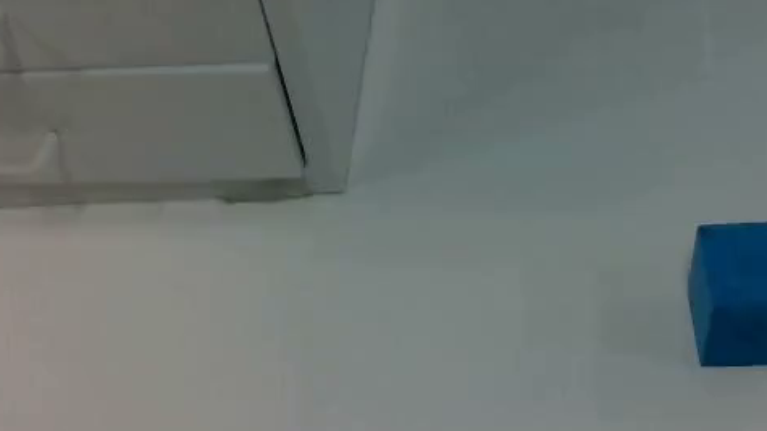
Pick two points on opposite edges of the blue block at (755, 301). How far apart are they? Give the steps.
True span ≈ 6.6 cm
Endpoints: (753, 223), (758, 363)
Apparent span = √((758 − 753)² + (363 − 223)²) = 140 px
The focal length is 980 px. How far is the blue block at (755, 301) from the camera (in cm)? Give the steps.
Depth = focal length × true span ÷ apparent span = 980 × 6.6 ÷ 140 = 46.2 cm
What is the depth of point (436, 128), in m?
0.60
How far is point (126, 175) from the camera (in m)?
0.53
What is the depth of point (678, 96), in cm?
60.5
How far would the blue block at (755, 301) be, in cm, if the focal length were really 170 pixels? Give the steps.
Depth = focal length × true span ÷ apparent span = 170 × 6.6 ÷ 140 = 8.0 cm
